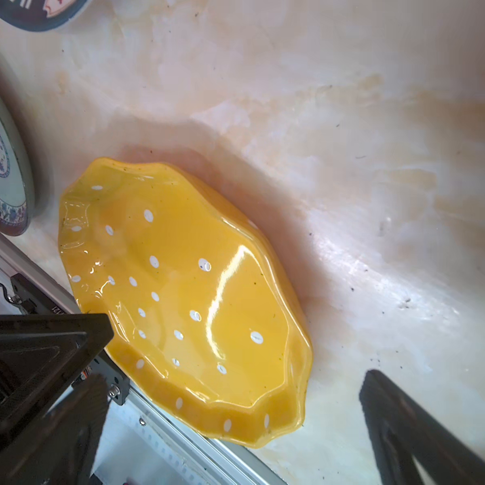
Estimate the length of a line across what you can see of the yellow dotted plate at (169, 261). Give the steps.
Real size ≈ 17.9 cm
Edges: (102, 158), (275, 437)
Size in the image = sqrt((275 - 102)^2 + (437 - 158)^2) = 328 px
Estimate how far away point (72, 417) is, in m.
0.07
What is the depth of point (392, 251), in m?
0.11
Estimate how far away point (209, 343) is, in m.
0.18
